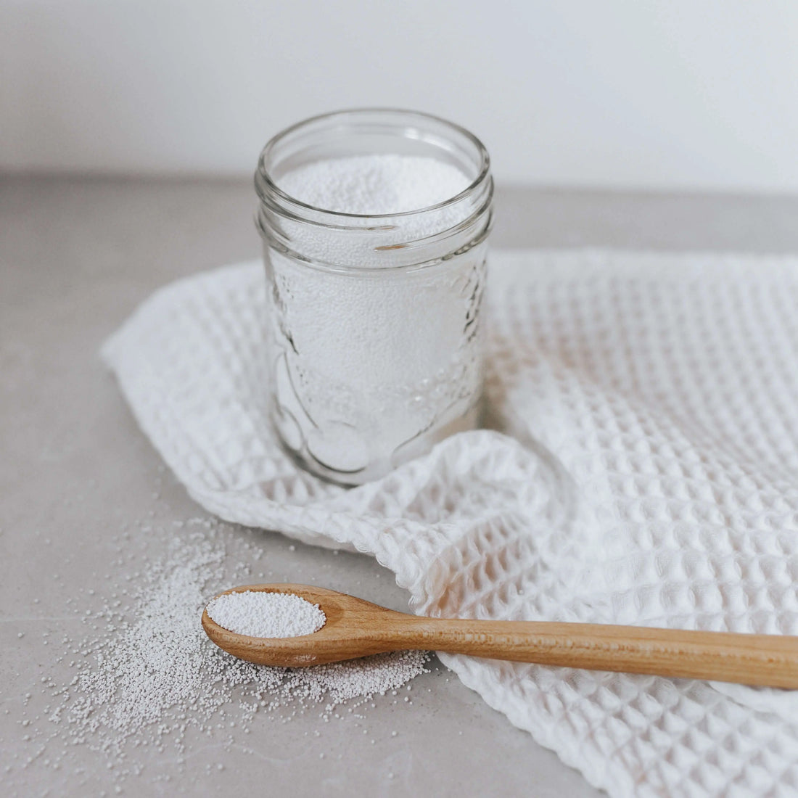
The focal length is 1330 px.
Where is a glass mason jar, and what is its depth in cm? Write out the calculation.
Location: (373, 300)
Edge pixels: (363, 482), (382, 112)
Span in pixels = sqrt((382 - 363)^2 + (482 - 112)^2) = 370 px
True span ≈ 11.3 cm
Depth = focal length * true span / span in pixels = 1330 * 11.3 / 370 = 40.6 cm
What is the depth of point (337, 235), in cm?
38.2
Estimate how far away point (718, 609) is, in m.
0.370
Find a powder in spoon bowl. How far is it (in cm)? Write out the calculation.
Location: (265, 614)
Edge pixels: (207, 608), (326, 619)
Span in pixels = sqrt((326 - 207)^2 + (619 - 608)^2) = 120 px
True span ≈ 3.4 cm
Depth = focal length * true span / span in pixels = 1330 * 3.4 / 120 = 37.7 cm
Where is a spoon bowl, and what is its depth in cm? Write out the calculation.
Location: (325, 643)
Edge pixels: (208, 635), (417, 619)
Span in pixels = sqrt((417 - 208)^2 + (635 - 619)^2) = 210 px
True span ≈ 5.8 cm
Depth = focal length * true span / span in pixels = 1330 * 5.8 / 210 = 36.7 cm
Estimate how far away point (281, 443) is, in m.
0.449
